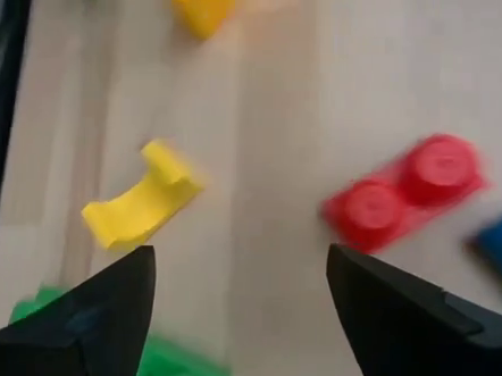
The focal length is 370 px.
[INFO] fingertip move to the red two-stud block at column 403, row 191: 7.0 centimetres to the right, 0.7 centimetres up, 4.9 centimetres forward.
